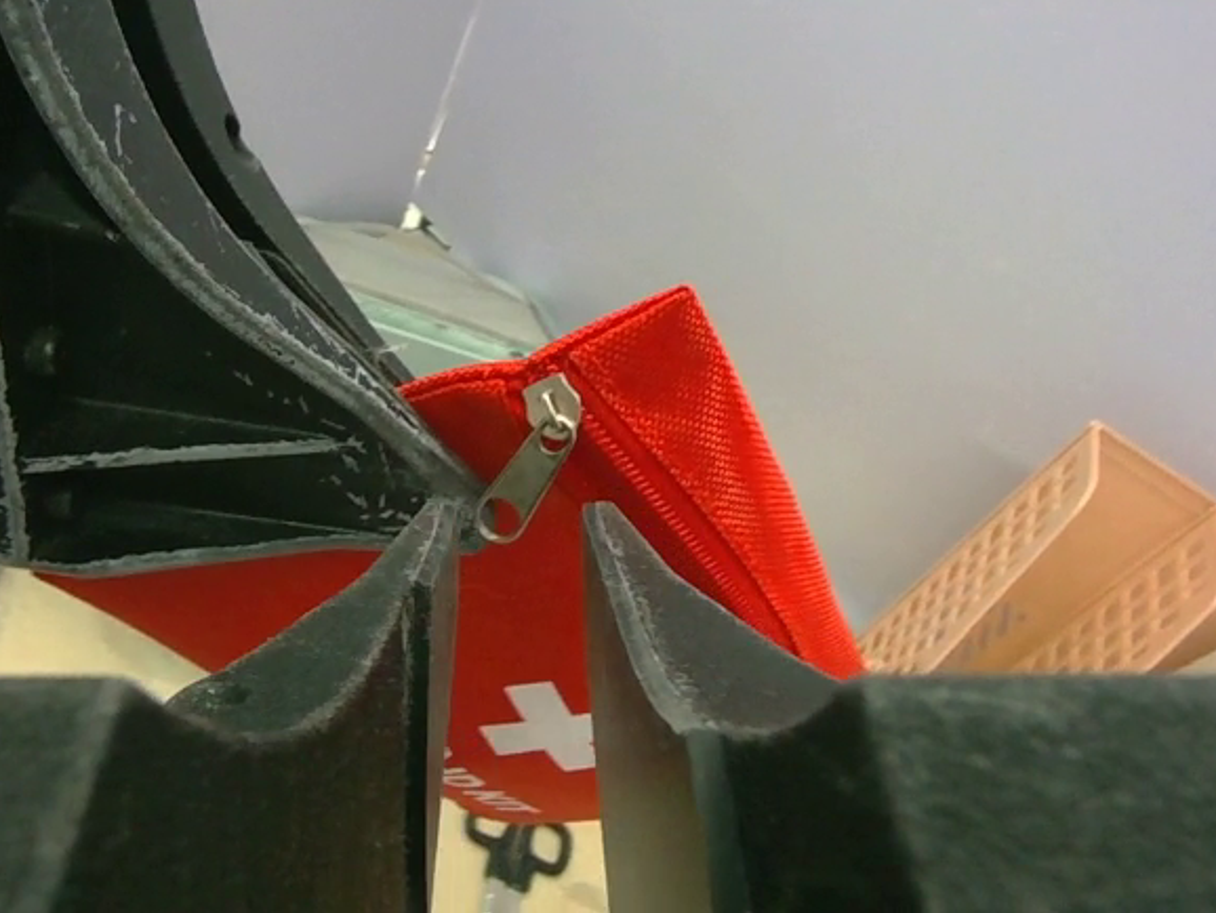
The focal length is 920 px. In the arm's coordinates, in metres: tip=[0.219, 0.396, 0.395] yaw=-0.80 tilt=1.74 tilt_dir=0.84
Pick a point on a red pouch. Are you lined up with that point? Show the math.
Red pouch: at (670, 457)
Where the gripper would land if lowered straight down: (516, 521)
Offset right in the image ≈ 0.022 m
Offset up in the image ≈ 0.008 m
Image right, in the arm's axes = (cos(yaw), sin(yaw)) = (cos(-0.80), sin(-0.80)) = (0.697, -0.717)
Image up, in the arm's axes = (-sin(yaw), cos(yaw)) = (0.717, 0.697)
Move = offset right × image right + offset up × image up = 0.022 × (0.697, -0.717) + 0.008 × (0.717, 0.697) = (0.021, -0.010) m
New position = tip + move = (0.219, 0.396) + (0.021, -0.010) = (0.240, 0.386) m
Length of the move = √(0.021² + (-0.010)²) = 0.023 m
Lined up (within 0.02 m)? 0.023 ≥ 0.02, so no
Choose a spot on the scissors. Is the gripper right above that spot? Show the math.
Scissors: at (514, 861)
Where the gripper would land if lowered straight down: (516, 521)
Offset right in the image ≈ 0.133 m
Offset up in the image ≈ 0.119 m, after correcting for the viewing angle (in raw pixels, the point is below the landing spot)
Image right, in the arm's axes = (cos(yaw), sin(yaw)) = (cos(-0.80), sin(-0.80)) = (0.697, -0.717)
Image up, in the arm's axes = (-sin(yaw), cos(yaw)) = (0.717, 0.697)
Move = offset right × image right + offset up × image up = 0.133 × (0.697, -0.717) + 0.119 × (0.717, 0.697) = (0.178, -0.012) m
New position = tip + move = (0.219, 0.396) + (0.178, -0.012) = (0.397, 0.384) m
Length of the move = √(0.178² + (-0.012)²) = 0.178 m
Lined up (within 0.02 m)? 0.178 ≥ 0.02, so no
